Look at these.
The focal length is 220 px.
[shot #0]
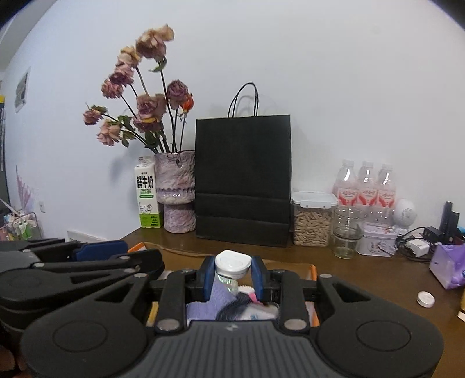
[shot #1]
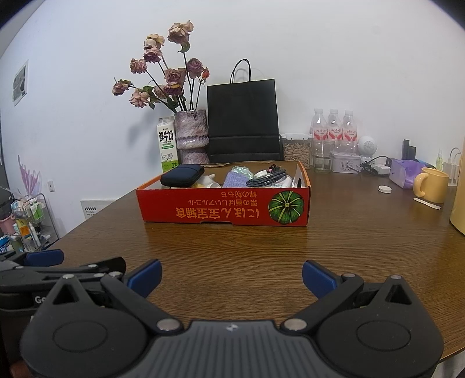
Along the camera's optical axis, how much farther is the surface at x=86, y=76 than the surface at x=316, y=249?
56.0cm

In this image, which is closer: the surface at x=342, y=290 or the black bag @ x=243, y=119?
the surface at x=342, y=290

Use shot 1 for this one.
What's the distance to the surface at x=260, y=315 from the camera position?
20.5cm

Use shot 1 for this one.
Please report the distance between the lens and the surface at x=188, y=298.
23.6cm

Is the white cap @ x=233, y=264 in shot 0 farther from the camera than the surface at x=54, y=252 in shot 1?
no

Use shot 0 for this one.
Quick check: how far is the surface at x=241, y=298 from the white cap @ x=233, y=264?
17.5cm

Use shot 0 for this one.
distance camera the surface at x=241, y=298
29.0cm

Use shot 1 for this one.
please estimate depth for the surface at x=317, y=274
10.9cm

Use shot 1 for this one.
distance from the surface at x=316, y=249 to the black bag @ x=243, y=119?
58.0cm

